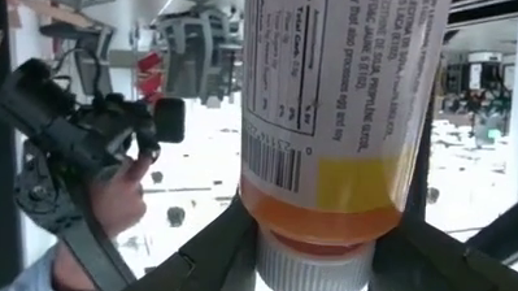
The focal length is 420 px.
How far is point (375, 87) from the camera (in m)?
0.07
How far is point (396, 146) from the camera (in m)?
0.07
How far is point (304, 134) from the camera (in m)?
0.07
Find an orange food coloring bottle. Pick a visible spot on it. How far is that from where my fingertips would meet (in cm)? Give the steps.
Where the fingertips would meet: at (319, 219), depth ≈ 10.9 cm
Orange food coloring bottle: at (344, 85), depth ≈ 6.5 cm
Forward = object depth - fingertip depth = 6.5 - 10.9 = -4.4 cm
Right of the fingertips ≈ 0.0 cm
Down from the fingertips ≈ -2.8 cm
Distance = √(forward² + right² + down²) = √((-4.4)² + 0.0² + (-2.8)²) = 5.2 cm
